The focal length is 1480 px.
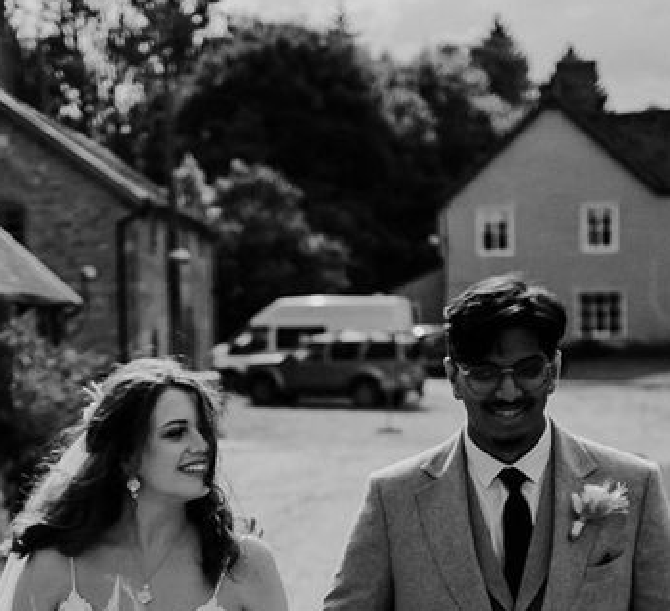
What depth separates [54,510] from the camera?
4.10 m

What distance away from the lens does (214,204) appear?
4960cm

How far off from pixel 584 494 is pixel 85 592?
140cm

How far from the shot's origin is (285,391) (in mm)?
35599

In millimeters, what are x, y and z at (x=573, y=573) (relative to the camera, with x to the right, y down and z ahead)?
(551, 620, 3449)

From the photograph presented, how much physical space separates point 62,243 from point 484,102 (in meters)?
42.4

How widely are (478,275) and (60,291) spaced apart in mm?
27170

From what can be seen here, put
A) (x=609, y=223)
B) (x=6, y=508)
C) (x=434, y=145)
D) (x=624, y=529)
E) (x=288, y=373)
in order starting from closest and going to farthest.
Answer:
(x=624, y=529)
(x=6, y=508)
(x=288, y=373)
(x=609, y=223)
(x=434, y=145)

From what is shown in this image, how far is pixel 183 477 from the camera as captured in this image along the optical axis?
13.3 ft

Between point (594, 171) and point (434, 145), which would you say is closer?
point (594, 171)

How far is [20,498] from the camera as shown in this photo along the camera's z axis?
18.3 m

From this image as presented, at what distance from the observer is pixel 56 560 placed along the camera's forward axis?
13.3 feet

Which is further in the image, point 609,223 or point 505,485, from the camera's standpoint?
point 609,223

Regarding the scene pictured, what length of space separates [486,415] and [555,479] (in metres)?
0.24

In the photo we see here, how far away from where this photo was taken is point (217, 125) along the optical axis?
2400 inches

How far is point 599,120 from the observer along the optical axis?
162 ft

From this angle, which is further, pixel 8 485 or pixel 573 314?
pixel 573 314

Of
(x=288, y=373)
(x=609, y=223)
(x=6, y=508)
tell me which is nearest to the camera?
(x=6, y=508)

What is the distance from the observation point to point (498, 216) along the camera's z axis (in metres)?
48.2

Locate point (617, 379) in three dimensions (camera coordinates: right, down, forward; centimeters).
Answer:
(743, 194, 3921)

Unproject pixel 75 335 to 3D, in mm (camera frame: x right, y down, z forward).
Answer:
(-5685, 652, 32451)

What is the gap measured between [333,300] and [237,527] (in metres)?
35.7

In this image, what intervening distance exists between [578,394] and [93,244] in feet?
38.6
